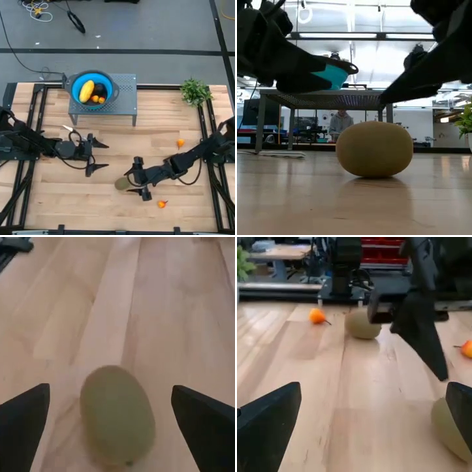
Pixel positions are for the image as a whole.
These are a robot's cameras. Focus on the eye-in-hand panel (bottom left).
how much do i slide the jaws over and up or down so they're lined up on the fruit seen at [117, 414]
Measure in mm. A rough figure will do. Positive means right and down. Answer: [+4, +26]
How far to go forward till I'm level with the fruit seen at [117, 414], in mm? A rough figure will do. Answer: 16
